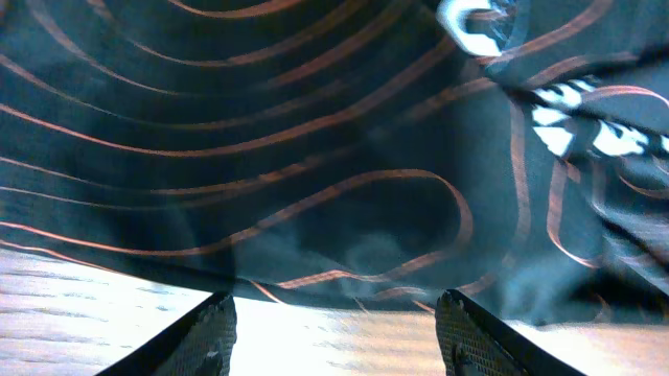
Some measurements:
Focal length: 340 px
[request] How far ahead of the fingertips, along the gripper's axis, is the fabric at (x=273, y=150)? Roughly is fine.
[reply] 3 centimetres in the pointing direction.
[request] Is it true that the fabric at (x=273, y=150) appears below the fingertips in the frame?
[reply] No.
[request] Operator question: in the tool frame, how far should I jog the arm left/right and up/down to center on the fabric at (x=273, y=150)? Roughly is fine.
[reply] Go 2 centimetres to the left and 4 centimetres up.
